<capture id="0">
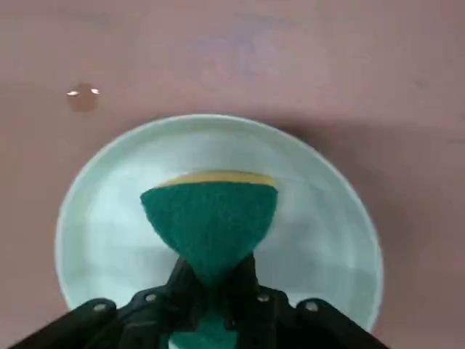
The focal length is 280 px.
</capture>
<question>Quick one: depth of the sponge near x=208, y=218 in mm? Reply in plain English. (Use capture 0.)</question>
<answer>That's 122 mm.</answer>
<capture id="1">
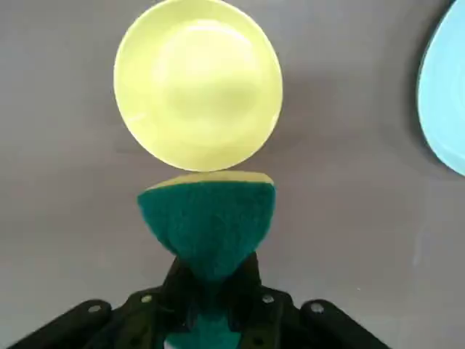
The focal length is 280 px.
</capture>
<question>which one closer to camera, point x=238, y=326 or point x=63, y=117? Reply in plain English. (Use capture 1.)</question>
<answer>That's point x=238, y=326.</answer>
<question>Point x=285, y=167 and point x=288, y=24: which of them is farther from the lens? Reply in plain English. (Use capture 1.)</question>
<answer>The more distant is point x=285, y=167.</answer>
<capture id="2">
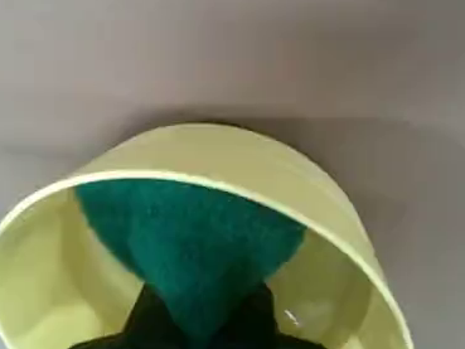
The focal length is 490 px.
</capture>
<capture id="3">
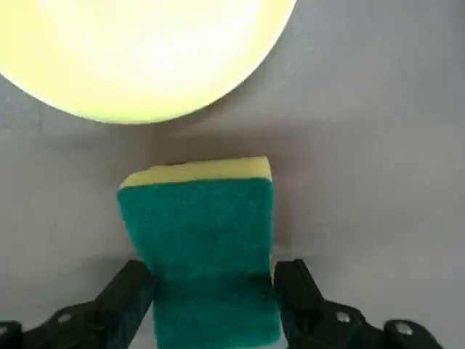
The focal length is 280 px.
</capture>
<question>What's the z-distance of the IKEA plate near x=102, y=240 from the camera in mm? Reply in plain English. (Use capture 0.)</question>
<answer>I'd say 174 mm.</answer>
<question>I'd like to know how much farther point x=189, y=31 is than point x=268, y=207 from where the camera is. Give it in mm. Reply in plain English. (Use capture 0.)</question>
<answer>Point x=189, y=31 is 20 mm farther back.</answer>
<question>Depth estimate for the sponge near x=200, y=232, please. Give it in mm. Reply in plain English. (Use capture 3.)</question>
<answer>About 119 mm.</answer>
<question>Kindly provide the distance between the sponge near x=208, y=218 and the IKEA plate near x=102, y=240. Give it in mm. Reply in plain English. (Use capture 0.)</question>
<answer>About 90 mm, straight-line.</answer>
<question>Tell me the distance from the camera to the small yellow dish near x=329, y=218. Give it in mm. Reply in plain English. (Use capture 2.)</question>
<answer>Around 113 mm.</answer>
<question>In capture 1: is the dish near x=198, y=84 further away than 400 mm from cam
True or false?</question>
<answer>false</answer>
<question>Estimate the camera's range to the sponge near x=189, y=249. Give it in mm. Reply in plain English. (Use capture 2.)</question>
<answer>About 124 mm.</answer>
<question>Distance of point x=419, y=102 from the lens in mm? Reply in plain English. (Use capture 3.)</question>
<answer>I'd estimate 143 mm.</answer>
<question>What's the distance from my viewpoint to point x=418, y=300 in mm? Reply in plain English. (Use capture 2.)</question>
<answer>Somewhere near 169 mm.</answer>
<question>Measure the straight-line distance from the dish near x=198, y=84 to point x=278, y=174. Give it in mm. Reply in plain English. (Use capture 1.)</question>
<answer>Around 107 mm.</answer>
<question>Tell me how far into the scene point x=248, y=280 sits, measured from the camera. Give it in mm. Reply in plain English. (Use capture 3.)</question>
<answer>128 mm from the camera.</answer>
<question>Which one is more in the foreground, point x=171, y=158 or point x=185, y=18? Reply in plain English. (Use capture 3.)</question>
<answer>Point x=185, y=18, it seems.</answer>
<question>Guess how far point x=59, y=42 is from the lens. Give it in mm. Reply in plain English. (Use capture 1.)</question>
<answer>Estimated at 227 mm.</answer>
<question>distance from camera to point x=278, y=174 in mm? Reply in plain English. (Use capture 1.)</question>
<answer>Around 265 mm.</answer>
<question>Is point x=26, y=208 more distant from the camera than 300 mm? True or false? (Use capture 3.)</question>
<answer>false</answer>
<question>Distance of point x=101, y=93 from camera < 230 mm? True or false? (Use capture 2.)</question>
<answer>true</answer>
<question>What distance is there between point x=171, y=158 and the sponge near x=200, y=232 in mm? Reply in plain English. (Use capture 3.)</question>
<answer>roughly 47 mm</answer>
